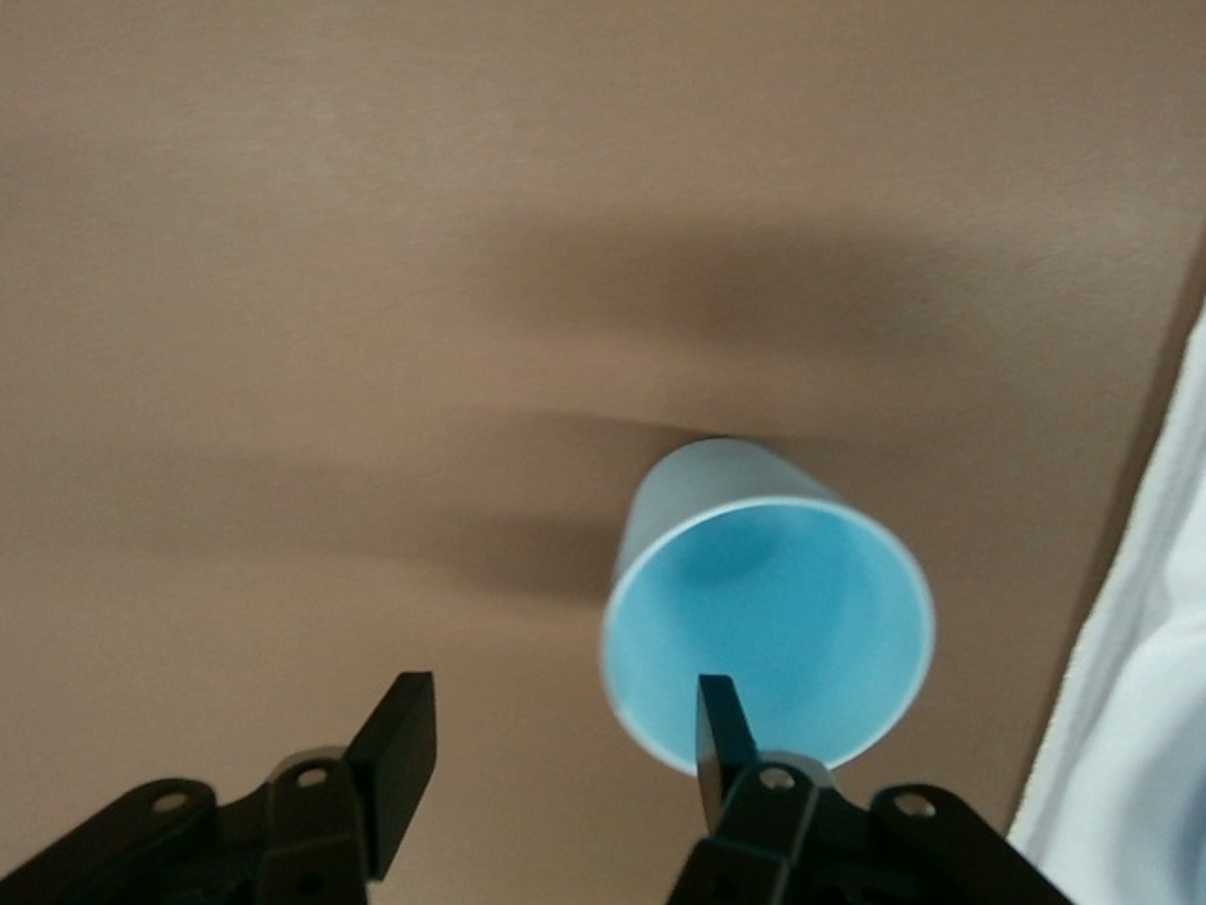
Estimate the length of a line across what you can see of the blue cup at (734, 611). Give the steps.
Physical size ≈ 8.1 cm
Opposite edges: (613, 581), (931, 660)
Size in pixels = sqrt((931 - 613)^2 + (660 - 581)^2) = 328 px
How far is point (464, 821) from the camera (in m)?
0.28
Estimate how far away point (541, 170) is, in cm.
21.3
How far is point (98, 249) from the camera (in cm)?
21.7
